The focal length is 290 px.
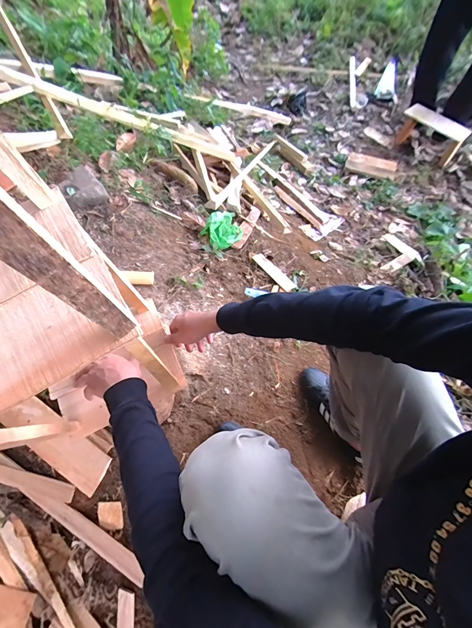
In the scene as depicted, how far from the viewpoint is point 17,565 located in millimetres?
714

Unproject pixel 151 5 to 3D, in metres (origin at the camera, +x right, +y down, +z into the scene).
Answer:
(-0.456, -1.673, 1.552)

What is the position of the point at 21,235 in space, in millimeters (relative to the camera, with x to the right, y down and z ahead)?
(-102, -38, 137)

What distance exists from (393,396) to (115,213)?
0.941 meters

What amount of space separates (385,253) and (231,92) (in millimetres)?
1871

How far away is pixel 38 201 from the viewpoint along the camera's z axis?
315 mm

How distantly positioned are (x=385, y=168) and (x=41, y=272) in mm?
2189

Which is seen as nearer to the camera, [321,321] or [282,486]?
[282,486]

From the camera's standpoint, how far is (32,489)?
713 millimetres

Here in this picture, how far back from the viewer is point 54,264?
0.163 m

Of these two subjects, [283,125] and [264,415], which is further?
[283,125]

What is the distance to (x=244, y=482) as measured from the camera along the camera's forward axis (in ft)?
0.824

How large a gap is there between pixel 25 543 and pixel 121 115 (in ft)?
4.698

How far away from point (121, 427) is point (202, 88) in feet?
8.679

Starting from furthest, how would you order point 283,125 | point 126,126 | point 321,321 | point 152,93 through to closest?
point 283,125 → point 152,93 → point 126,126 → point 321,321

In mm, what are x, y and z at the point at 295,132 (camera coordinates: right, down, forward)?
(415, -1280, 2012)

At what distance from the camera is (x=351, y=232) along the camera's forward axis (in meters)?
1.507

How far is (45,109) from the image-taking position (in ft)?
3.264

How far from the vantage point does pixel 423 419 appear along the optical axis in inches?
16.29

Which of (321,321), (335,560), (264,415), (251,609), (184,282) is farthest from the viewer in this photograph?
(184,282)

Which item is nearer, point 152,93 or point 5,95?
point 5,95

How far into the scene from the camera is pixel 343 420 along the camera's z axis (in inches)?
26.06

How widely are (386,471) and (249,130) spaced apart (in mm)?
2249
